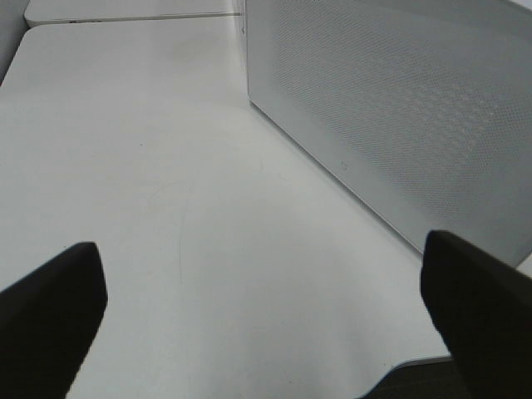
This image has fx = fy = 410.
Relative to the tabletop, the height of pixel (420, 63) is 17.4 centimetres.
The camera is 33.9 centimetres above the tabletop.
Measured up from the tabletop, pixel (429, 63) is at 17.7 centimetres.
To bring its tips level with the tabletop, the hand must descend 22.8 centimetres.
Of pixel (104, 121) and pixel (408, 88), pixel (104, 121) is lower.
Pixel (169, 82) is 0.0 centimetres above the tabletop.
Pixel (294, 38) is 13.1 centimetres above the tabletop.
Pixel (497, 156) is 14.3 centimetres above the tabletop.
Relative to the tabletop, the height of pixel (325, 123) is 6.2 centimetres.
